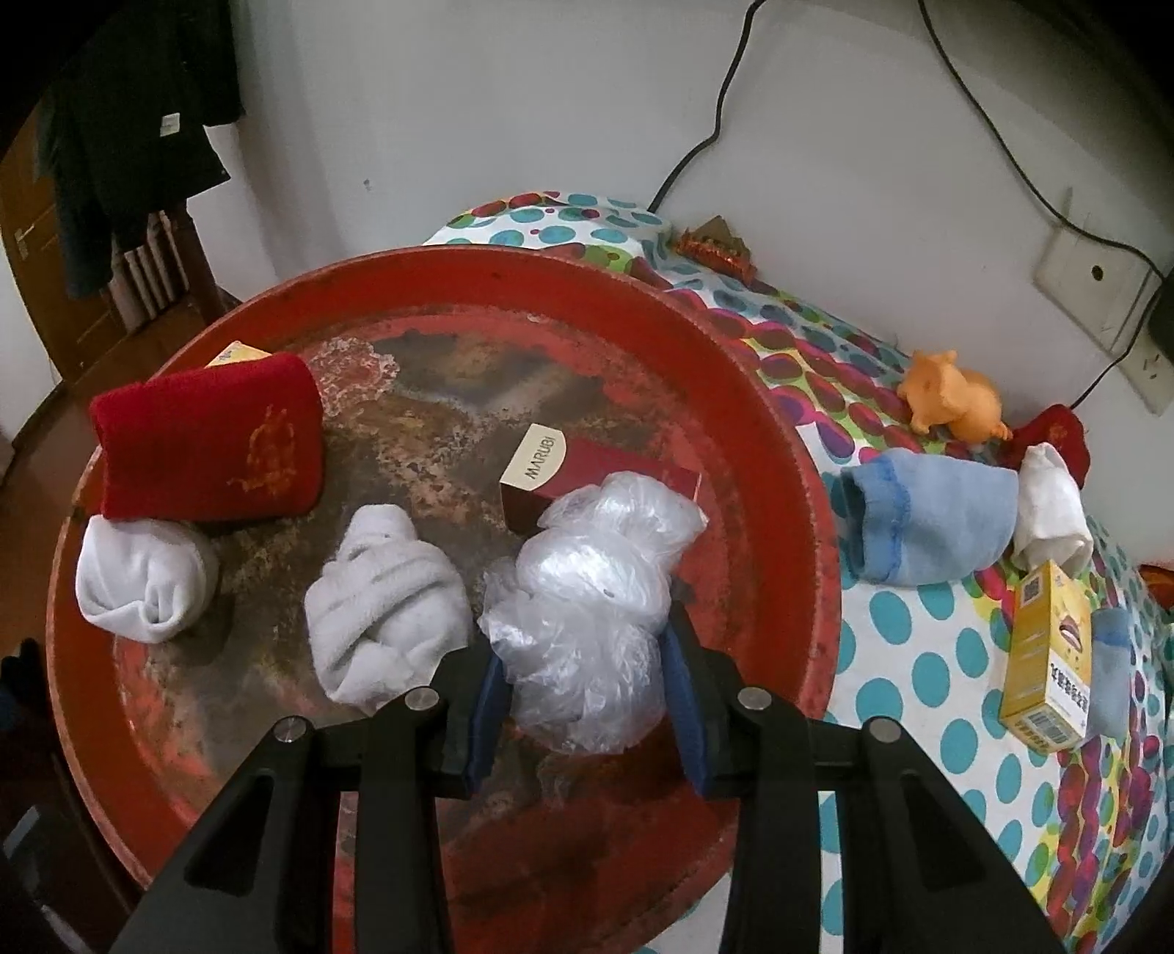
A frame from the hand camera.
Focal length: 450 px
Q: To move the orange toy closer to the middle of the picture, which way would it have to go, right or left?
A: left
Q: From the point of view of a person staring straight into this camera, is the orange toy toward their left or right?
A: left
